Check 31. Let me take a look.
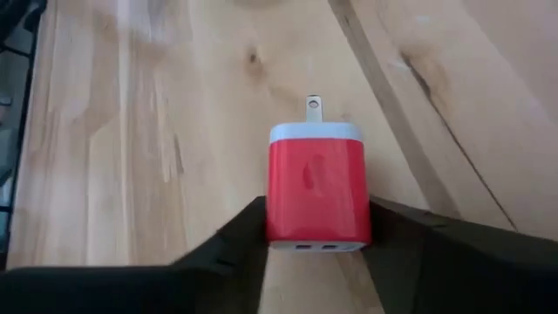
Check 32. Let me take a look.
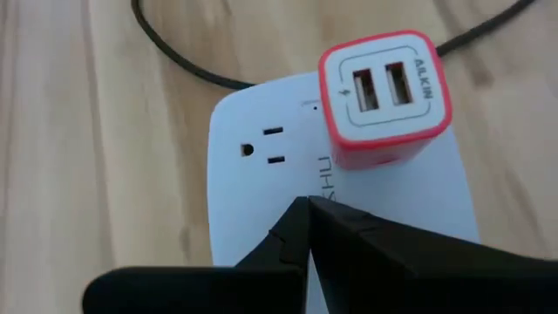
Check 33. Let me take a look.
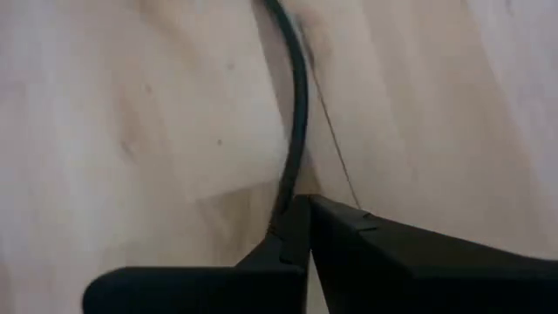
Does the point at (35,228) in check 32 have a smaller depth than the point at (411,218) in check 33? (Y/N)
N.
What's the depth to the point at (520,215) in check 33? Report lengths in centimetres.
10.6 cm.
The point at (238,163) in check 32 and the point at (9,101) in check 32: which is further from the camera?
The point at (9,101) in check 32.
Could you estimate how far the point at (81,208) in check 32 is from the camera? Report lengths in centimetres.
15.0 cm.
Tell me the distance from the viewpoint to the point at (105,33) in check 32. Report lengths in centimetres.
16.5 cm.
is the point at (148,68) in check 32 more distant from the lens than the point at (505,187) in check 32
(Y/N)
Y.
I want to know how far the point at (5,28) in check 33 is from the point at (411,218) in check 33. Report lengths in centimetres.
17.8 cm.
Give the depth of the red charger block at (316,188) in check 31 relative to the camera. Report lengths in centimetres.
8.4 cm.
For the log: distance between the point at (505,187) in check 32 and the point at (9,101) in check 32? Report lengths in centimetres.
26.9 cm.
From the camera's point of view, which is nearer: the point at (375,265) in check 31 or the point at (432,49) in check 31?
The point at (375,265) in check 31.
